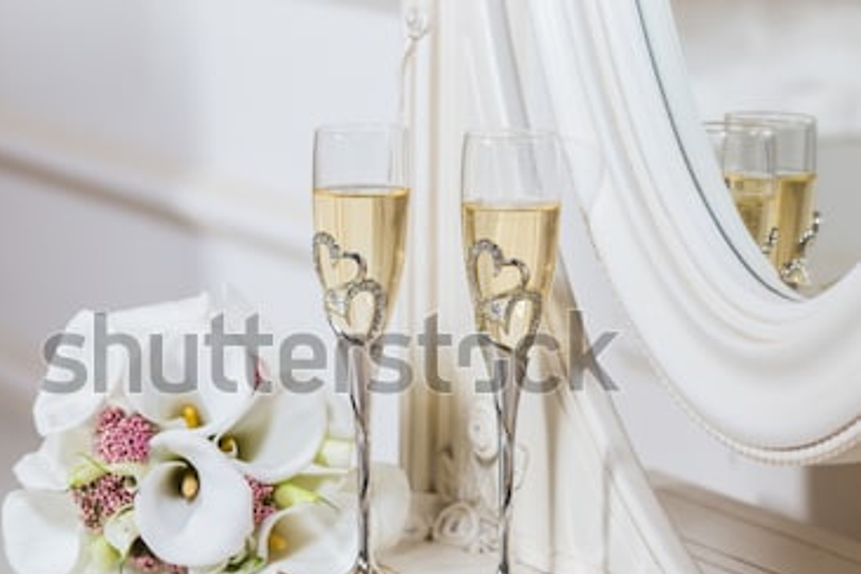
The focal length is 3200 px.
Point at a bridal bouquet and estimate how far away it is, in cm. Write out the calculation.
Position in the image: (177, 476)
Edge pixels: (17, 466), (408, 495)
Span in pixels = sqrt((408 - 17)^2 + (495 - 466)^2) = 392 px
Real span ≈ 21.9 cm
Depth = focal length * real span / span in pixels = 3200 * 21.9 / 392 = 178.8 cm
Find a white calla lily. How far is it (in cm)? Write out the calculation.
Position in the image: (144, 368)
Edge pixels: (45, 375), (250, 361)
Span in pixels = sqrt((250 - 45)^2 + (375 - 361)^2) = 205 px
Real span ≈ 11.5 cm
Depth = focal length * real span / span in pixels = 3200 * 11.5 / 205 = 179.5 cm
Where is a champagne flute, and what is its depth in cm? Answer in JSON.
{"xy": [509, 309], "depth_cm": 165.8}
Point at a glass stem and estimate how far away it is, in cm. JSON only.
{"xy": [506, 445], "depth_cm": 170.4}
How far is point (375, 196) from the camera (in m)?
1.680
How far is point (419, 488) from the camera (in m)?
1.885
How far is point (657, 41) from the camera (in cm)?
168.9
